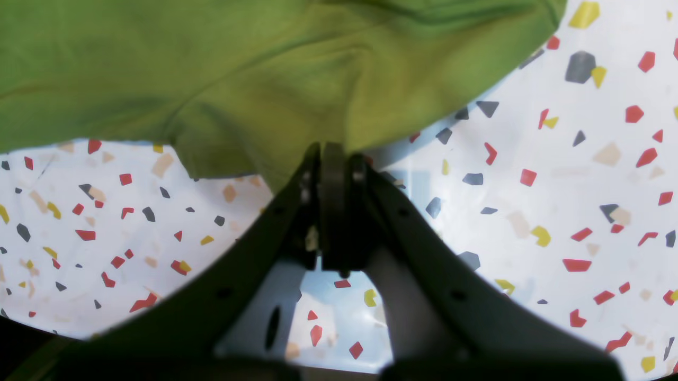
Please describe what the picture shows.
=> The picture shows a black gripper over a piece of green fabric spread across a white surface patterned with red, yellow, grey and beige chips.
What's the z-distance of the spot at pixel (x=189, y=182) from the camera? Tell me briefly.
=> Roughly 176mm from the viewpoint.
Is the spot at pixel (x=159, y=106) in excess of 300mm from the lens? (yes/no)
=> no
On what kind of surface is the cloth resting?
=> The cloth is resting on a white surface with a multicoloured speckled pattern.
depth of the spot seen at (x=212, y=69)
Tell me briefly.
=> Approximately 141mm.
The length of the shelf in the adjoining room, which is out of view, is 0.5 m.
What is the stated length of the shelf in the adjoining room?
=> 0.5 m
Camera distance of the table seen at (x=556, y=186)? Tell me briefly.
=> 150mm.
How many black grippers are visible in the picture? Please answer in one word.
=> One
